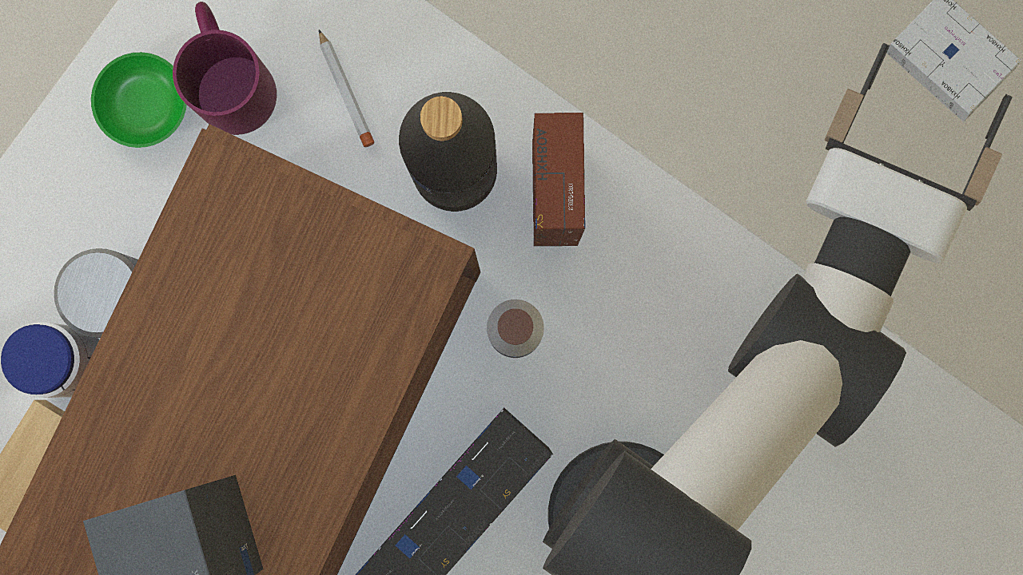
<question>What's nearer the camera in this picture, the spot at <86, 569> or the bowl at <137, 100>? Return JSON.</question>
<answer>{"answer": "spot at <86, 569>"}</answer>
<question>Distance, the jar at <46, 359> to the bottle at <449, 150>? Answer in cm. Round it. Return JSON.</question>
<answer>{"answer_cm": 38}</answer>
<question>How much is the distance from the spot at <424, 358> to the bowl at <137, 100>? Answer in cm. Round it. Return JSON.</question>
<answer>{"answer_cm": 35}</answer>
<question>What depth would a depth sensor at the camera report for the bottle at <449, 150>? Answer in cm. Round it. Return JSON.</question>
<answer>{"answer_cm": 134}</answer>
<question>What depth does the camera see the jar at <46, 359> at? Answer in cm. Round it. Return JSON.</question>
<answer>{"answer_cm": 144}</answer>
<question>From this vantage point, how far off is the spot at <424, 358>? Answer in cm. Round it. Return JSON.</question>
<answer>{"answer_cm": 156}</answer>
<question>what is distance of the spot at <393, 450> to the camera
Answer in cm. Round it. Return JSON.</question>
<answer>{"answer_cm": 155}</answer>
